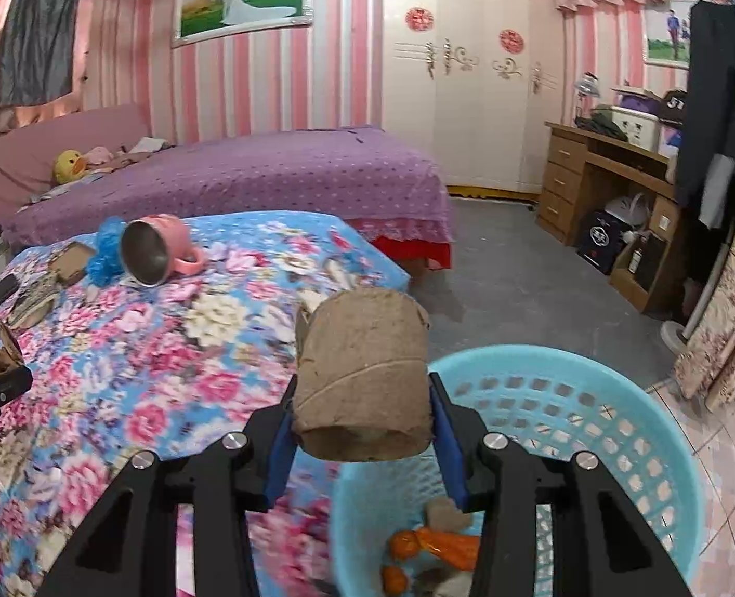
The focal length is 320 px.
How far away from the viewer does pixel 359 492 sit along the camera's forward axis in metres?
0.138

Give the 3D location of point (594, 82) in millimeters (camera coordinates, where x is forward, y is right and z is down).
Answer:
(1278, 1440, -1353)

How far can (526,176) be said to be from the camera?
2.317 metres

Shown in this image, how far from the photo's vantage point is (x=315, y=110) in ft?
8.034

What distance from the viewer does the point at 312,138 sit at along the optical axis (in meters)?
1.553

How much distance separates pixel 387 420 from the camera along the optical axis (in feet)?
0.287

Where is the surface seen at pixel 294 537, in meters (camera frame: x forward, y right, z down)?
(0.118, -0.034, 0.114)

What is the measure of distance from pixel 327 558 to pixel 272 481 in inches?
3.48

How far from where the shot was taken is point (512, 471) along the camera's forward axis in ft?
0.203

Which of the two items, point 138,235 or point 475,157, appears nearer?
point 138,235

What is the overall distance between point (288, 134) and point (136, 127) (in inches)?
66.27

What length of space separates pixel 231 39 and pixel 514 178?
2768mm

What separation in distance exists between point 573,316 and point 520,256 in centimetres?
51.8

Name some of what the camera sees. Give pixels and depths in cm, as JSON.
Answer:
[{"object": "blue basket", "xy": [622, 423], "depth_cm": 18.1}, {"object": "cardboard tube", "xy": [363, 377], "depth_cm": 9.6}]

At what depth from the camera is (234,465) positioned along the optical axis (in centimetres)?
6.7

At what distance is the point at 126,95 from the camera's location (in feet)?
6.199

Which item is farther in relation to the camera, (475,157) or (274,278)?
(475,157)

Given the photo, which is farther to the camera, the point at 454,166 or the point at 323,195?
the point at 454,166
